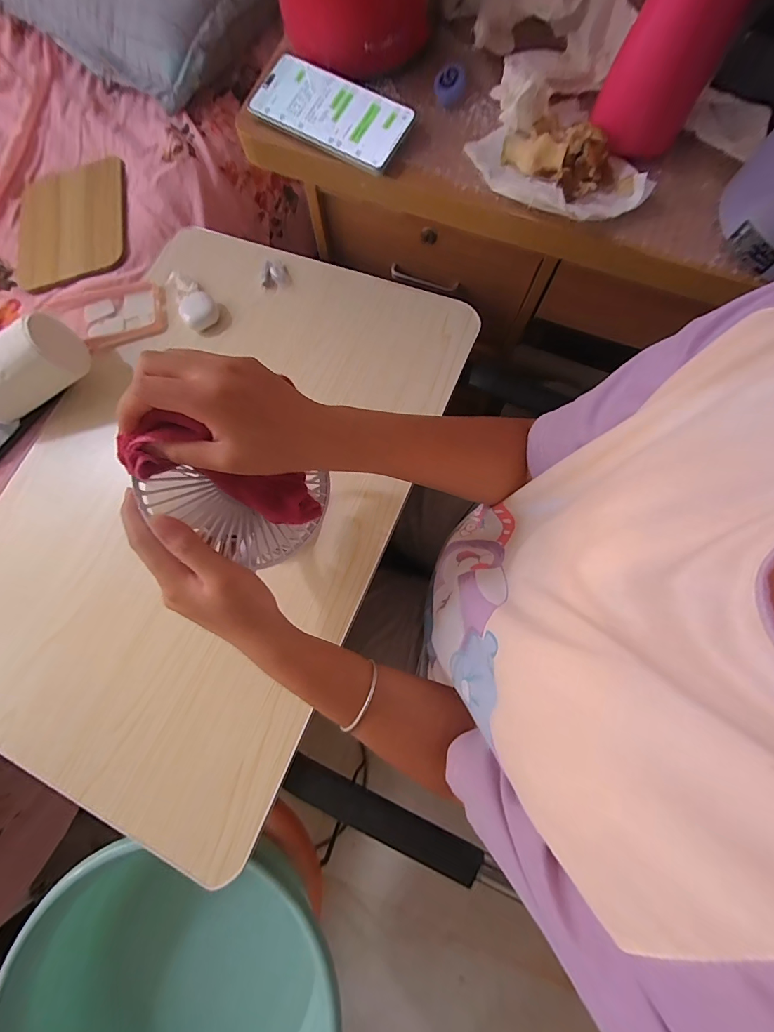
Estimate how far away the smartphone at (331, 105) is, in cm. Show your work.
Edges: (262, 82), (400, 144)
Actual size across the view: about 14.9 cm
Size in pixels = sqrt((400 - 262)^2 + (144 - 82)^2) = 151 px
Focal length: about 400 px
Distance = focal length * actual size / size in pixels = 400 * 14.9 / 151 = 39.5 cm
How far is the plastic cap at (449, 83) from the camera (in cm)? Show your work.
Edges: (449, 64), (449, 108)
Actual size across the view: about 4.4 cm
Size in pixels = 108 - 64 = 44 px
Distance = focal length * actual size / size in pixels = 400 * 4.4 / 44 = 40.0 cm
